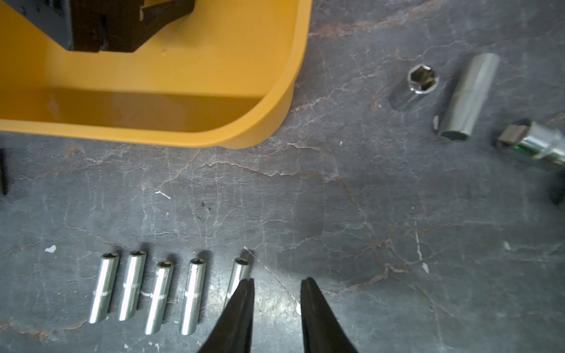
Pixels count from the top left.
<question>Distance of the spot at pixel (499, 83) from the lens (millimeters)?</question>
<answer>129 mm</answer>
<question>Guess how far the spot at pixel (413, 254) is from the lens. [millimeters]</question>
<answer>130 mm</answer>
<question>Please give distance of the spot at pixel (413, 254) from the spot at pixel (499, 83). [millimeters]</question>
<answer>119 mm</answer>
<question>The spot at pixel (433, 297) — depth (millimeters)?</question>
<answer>126 mm</answer>
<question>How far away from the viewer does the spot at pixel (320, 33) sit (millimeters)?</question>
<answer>149 mm</answer>
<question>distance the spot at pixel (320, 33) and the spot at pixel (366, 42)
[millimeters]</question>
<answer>34 mm</answer>
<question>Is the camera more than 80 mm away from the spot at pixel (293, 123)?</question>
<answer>yes</answer>
